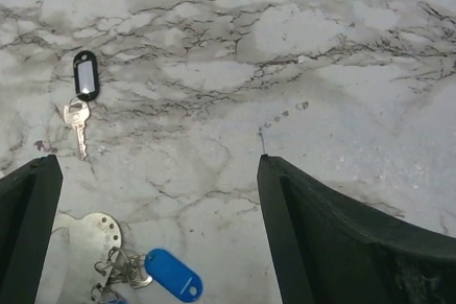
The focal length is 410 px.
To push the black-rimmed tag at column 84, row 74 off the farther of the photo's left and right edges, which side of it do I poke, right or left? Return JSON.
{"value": "left"}
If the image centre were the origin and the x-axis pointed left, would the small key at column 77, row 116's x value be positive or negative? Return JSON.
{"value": "positive"}
